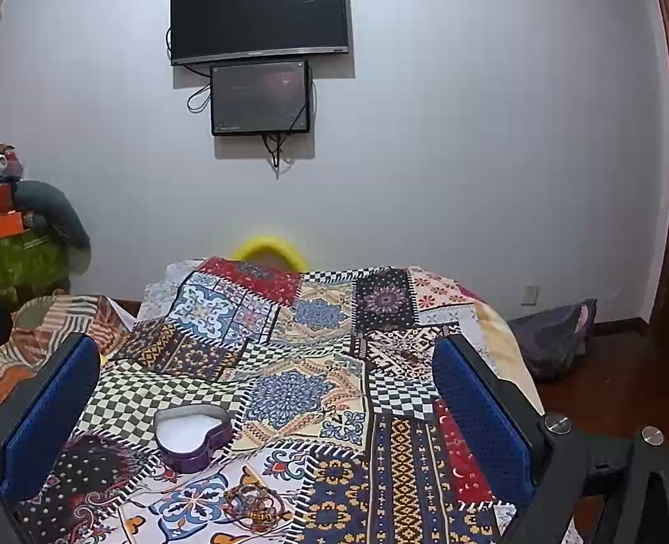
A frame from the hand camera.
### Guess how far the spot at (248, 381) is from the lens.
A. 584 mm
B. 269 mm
A

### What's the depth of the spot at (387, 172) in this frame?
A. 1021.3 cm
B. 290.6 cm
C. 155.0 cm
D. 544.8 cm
C

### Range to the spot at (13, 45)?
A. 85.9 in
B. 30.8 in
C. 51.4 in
C

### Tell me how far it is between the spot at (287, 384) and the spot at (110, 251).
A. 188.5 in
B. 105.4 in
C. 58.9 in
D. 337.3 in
C

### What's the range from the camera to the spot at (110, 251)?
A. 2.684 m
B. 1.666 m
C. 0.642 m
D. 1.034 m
B

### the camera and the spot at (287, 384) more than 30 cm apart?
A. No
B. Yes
B

